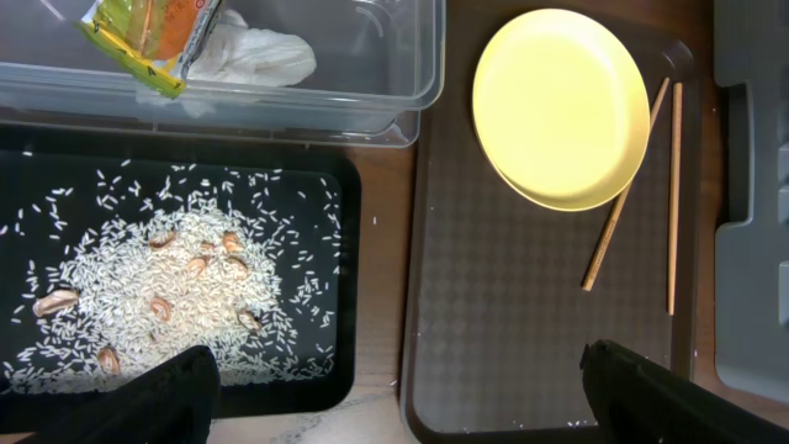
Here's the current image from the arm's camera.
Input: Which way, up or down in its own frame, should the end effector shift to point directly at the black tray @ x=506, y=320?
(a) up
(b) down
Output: b
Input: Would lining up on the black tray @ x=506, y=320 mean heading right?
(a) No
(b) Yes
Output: b
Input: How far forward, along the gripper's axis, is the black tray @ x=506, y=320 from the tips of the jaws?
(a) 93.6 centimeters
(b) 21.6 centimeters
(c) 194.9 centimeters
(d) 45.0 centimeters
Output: b
